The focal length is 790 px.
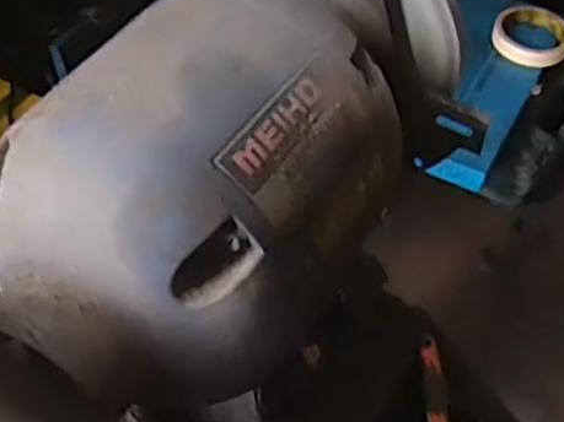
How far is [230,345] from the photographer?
281mm

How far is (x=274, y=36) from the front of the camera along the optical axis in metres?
0.318

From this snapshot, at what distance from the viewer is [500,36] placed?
0.946m

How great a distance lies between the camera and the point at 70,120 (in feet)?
0.942

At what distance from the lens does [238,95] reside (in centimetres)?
29.6

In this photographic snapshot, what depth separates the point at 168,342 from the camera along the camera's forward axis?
275mm

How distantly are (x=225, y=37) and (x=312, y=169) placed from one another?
63 mm

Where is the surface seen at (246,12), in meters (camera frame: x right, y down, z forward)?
(-0.014, -0.080, 0.323)

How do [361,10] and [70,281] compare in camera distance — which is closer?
[70,281]

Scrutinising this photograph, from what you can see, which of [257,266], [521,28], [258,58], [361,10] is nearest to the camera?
[257,266]

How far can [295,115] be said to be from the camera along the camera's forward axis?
0.996ft

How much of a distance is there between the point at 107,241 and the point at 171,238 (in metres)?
0.022

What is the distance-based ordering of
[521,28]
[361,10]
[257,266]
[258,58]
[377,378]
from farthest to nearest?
[521,28] > [377,378] > [361,10] > [258,58] > [257,266]

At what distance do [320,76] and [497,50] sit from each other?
686 millimetres

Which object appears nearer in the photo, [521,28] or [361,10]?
[361,10]

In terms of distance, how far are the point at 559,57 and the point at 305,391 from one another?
0.679 meters

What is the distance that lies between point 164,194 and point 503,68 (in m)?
0.748

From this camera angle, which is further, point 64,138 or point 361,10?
point 361,10

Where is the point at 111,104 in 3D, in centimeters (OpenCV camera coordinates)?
(-6.1, -3.8, 28.9)

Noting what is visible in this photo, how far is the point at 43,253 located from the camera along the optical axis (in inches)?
11.01

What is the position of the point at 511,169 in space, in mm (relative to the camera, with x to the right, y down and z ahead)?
(253, -46, 861)

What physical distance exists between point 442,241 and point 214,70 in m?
0.602

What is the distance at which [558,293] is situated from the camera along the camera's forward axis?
79.1 centimetres
